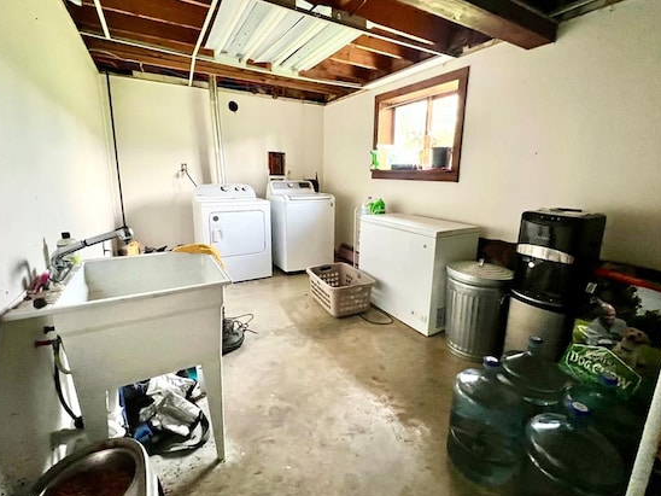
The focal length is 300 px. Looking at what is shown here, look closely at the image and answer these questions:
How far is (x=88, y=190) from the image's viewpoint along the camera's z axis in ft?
7.52

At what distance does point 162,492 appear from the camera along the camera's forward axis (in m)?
1.23

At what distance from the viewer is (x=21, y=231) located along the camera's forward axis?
1097mm

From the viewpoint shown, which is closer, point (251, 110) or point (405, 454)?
point (405, 454)

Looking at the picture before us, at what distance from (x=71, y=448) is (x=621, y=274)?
2.68m

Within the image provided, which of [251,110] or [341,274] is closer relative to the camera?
[341,274]

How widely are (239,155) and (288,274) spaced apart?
1.77 metres

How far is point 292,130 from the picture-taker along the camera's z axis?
169 inches

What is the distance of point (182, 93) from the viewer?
359 cm

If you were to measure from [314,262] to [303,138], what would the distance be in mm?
1911

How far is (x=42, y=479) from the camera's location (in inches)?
35.5

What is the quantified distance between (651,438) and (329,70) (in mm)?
3662

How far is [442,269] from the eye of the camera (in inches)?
90.4

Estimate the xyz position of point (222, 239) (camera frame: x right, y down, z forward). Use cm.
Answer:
(-121, -11, 336)

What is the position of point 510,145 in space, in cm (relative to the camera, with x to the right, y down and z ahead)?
(135, -77, 214)

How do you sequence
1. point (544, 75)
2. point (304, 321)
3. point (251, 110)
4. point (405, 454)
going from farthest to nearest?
1. point (251, 110)
2. point (304, 321)
3. point (544, 75)
4. point (405, 454)

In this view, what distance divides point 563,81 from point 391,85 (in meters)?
1.73

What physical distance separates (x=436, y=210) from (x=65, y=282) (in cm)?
270

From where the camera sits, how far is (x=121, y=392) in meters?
1.59

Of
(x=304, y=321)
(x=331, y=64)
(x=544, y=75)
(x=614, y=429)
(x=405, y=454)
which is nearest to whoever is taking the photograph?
(x=614, y=429)

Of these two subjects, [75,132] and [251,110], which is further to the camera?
[251,110]

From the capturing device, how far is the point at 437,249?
222 cm

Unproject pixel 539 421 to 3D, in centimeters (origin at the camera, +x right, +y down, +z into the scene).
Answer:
(81, 66, 117)
